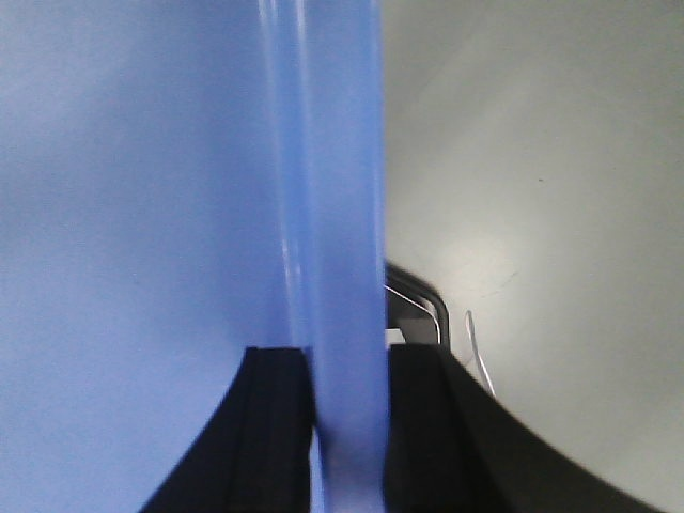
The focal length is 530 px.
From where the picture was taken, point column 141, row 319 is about 13 centimetres away.
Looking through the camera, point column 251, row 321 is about 14 centimetres away.
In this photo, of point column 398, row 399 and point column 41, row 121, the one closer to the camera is point column 398, row 399.
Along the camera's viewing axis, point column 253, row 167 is 13 centimetres out.
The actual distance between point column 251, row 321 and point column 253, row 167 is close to 4 centimetres.
